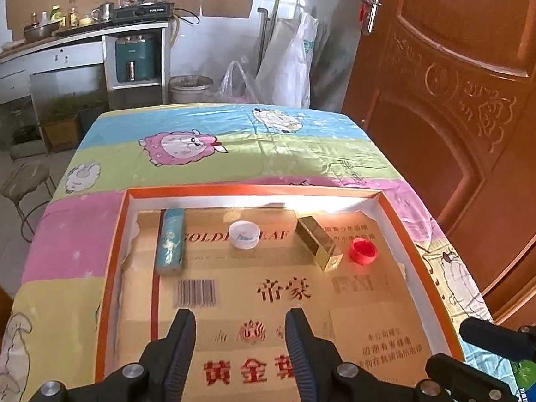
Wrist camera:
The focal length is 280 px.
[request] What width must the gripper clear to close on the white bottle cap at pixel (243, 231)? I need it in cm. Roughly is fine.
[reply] 3 centimetres.
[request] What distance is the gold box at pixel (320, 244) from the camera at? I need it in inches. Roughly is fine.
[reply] 10 inches.
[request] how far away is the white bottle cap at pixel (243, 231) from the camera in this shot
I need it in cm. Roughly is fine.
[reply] 28 centimetres.
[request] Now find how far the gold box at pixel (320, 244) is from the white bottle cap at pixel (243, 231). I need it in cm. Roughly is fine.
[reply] 8 centimetres.
